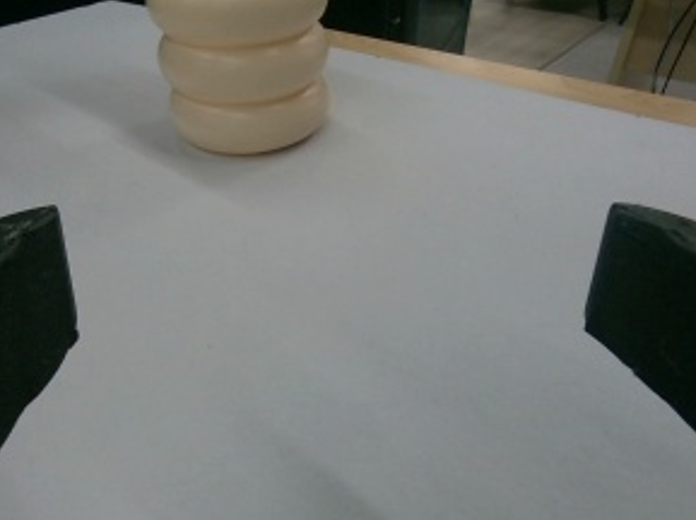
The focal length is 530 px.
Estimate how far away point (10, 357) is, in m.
0.07
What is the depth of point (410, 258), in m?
0.23
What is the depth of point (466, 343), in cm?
19.3
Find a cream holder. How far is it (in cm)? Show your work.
Pixel: (242, 46)
Edge pixels: (161, 53), (327, 50)
Size in the image = sqrt((327 - 161)^2 + (53 - 50)^2) = 166 px
Physical size ≈ 9.5 cm
Depth = focal length * physical size / size in the image = 530 * 9.5 / 166 = 30.3 cm
